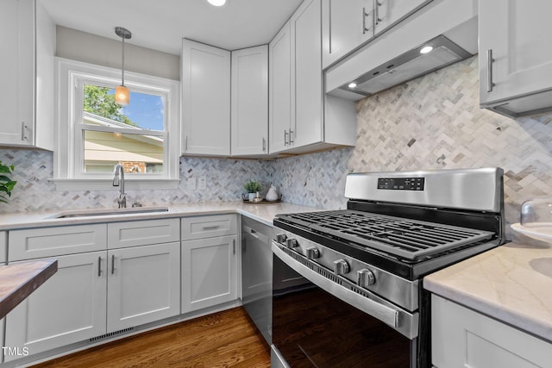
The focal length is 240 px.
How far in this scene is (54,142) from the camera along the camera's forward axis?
6.55 feet

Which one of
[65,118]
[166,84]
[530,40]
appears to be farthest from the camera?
[166,84]

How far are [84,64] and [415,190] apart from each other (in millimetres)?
2782

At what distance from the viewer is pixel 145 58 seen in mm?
2355

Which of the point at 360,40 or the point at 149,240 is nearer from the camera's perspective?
the point at 360,40

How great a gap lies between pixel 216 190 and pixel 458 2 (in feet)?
7.63

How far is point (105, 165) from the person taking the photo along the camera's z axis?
2238 mm

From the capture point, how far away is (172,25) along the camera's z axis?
201 cm

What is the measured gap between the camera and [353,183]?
1.54 m

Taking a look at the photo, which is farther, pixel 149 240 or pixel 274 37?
pixel 274 37

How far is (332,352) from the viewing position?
0.88 metres

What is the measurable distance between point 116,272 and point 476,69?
2.39m

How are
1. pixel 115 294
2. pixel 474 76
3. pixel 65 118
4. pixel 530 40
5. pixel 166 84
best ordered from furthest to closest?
pixel 166 84 → pixel 65 118 → pixel 115 294 → pixel 474 76 → pixel 530 40

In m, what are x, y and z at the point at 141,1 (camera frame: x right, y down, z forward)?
(-0.98, -1.33, 1.74)

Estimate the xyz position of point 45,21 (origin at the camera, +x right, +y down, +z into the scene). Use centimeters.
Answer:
(-177, -124, 183)

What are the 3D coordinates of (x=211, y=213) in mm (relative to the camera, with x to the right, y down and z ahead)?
(-530, 242, 1969)

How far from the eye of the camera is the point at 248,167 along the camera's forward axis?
280 centimetres

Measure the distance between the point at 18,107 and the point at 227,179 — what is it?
168 centimetres

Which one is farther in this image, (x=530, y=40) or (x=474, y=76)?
(x=474, y=76)

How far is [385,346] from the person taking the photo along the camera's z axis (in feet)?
2.23

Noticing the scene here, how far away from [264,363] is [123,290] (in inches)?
43.3

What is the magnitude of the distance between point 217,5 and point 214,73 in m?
0.62

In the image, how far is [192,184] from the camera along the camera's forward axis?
252 cm
